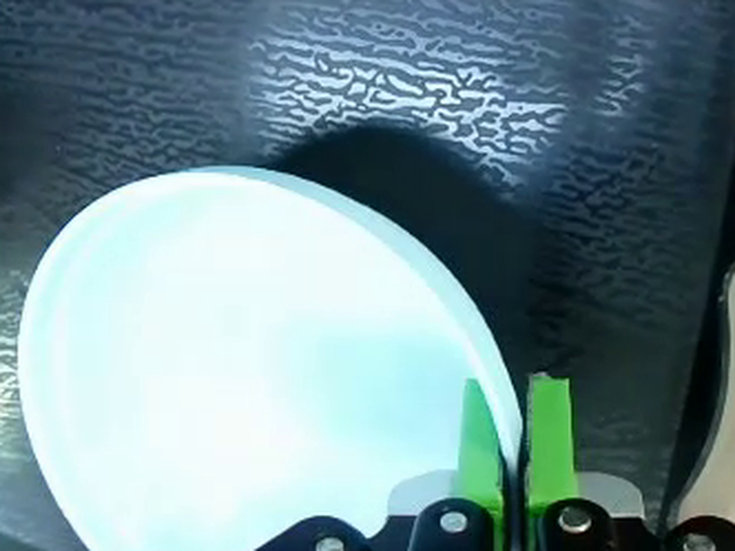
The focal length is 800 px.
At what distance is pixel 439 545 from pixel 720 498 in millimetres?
114

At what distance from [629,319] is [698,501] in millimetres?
52

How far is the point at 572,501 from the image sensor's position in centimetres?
10.9

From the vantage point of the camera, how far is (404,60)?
0.177 meters

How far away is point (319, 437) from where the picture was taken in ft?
0.583

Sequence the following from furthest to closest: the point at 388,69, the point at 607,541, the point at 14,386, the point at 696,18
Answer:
the point at 14,386
the point at 388,69
the point at 696,18
the point at 607,541

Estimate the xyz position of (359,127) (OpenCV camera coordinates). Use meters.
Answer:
(-0.002, -0.034, 0.185)

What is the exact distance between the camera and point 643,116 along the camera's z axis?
0.167 meters

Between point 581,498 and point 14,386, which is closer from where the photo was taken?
point 581,498

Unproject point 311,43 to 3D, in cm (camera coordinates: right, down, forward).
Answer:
(-1.4, -5.3, 18.2)

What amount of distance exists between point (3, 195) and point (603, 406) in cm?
18.0

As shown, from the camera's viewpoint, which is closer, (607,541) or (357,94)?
(607,541)

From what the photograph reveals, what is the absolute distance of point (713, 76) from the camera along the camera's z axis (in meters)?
0.160

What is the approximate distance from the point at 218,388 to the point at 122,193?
2.02 inches

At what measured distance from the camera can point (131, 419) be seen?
0.185m

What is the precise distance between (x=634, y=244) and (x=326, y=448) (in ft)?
0.275

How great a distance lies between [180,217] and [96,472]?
70 mm

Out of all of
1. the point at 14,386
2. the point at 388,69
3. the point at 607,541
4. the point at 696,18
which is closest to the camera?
the point at 607,541

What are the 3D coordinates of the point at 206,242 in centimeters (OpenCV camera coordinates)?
(-3.4, -0.7, 16.5)

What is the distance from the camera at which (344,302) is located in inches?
6.37

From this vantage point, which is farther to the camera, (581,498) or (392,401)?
(392,401)

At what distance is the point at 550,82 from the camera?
171 mm

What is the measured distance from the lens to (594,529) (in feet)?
0.339
